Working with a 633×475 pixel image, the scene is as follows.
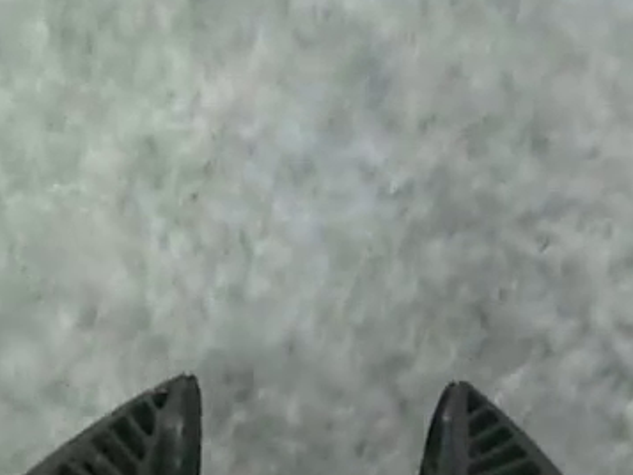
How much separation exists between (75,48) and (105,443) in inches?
2.80

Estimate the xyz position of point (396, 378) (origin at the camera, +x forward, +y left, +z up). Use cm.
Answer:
(14.9, -1.5, -2.6)

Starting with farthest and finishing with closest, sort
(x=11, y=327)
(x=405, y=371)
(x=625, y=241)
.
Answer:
(x=625, y=241) → (x=405, y=371) → (x=11, y=327)

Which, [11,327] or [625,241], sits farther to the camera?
[625,241]

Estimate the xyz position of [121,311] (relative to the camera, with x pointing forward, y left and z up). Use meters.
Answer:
(0.136, 0.034, -0.013)

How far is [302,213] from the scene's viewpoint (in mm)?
150

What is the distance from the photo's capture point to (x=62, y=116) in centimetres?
13.8

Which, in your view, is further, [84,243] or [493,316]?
[493,316]

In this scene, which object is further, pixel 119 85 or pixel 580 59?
pixel 580 59

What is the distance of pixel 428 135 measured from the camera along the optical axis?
0.161 meters

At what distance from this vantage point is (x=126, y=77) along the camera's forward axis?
143 millimetres

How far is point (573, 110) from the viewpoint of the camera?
172 mm

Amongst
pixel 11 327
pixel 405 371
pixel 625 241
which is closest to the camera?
pixel 11 327

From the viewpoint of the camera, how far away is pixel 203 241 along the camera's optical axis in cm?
14.3

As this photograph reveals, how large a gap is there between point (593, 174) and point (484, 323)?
4.1cm

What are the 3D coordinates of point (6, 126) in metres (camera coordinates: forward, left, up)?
(0.135, 0.053, 0.019)

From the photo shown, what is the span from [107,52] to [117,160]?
0.77 inches

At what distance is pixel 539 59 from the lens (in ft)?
0.565

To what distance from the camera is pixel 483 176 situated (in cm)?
16.3

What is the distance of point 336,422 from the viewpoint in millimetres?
144

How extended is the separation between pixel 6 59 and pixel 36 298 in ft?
0.136

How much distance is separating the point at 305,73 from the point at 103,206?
0.047 meters
